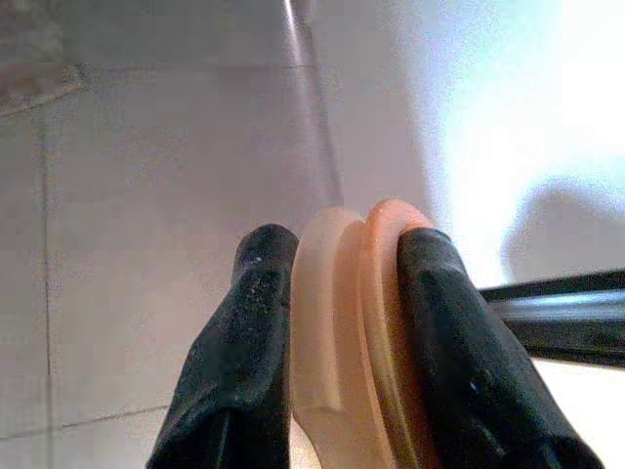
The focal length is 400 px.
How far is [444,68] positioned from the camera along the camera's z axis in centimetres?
36.5

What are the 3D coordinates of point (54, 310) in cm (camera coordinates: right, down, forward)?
(-40.7, 12.0, 61.8)

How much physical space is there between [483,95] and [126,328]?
593 mm

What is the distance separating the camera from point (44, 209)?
64.6 centimetres

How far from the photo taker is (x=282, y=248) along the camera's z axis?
8.7 cm

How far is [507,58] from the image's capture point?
28.3 cm

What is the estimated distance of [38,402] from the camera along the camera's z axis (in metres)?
0.591

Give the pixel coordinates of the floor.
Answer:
(146, 194)

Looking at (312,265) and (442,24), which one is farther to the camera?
(442,24)

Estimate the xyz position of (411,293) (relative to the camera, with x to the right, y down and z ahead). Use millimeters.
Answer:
(17, 11, 72)

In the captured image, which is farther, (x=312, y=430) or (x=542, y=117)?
(x=542, y=117)

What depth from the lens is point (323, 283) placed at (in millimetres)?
82

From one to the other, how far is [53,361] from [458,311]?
2.330 ft

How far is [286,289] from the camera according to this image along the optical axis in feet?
0.240

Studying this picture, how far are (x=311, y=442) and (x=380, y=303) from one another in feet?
0.089

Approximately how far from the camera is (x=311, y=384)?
0.070 meters

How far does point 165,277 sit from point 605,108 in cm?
60.9

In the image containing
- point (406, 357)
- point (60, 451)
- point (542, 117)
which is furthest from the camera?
point (60, 451)
